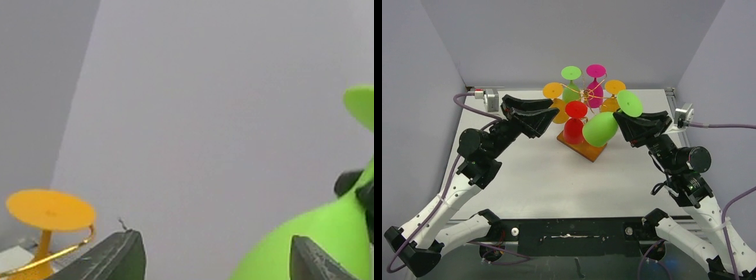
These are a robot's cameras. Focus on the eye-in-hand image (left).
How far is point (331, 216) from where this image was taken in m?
0.265

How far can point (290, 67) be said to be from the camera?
0.824 meters

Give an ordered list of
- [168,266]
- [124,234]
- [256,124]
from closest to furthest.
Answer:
1. [124,234]
2. [256,124]
3. [168,266]

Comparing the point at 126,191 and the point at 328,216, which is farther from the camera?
the point at 126,191

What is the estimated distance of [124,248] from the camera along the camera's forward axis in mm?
126

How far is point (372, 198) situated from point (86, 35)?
0.761 meters

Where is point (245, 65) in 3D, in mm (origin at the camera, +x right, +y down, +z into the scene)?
(98, -122, 851)

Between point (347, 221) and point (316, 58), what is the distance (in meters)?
0.584

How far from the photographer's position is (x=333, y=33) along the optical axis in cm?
79.7

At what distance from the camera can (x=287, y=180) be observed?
0.835 meters

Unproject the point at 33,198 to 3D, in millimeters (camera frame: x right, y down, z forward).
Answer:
(-135, 53, 456)

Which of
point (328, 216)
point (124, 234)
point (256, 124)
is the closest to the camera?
point (124, 234)

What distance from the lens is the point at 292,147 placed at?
0.829 metres

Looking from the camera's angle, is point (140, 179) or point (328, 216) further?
point (140, 179)

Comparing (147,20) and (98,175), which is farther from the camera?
(98,175)

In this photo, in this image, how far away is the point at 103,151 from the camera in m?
0.975

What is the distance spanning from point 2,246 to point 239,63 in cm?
58.0

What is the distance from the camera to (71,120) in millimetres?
999

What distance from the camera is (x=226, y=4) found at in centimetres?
85.6

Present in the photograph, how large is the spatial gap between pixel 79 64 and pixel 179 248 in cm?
38.6

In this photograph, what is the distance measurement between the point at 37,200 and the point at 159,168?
0.478 metres

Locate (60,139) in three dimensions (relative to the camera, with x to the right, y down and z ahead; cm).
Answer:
(-24.5, 0.1, 100.6)

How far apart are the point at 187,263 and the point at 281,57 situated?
0.404m
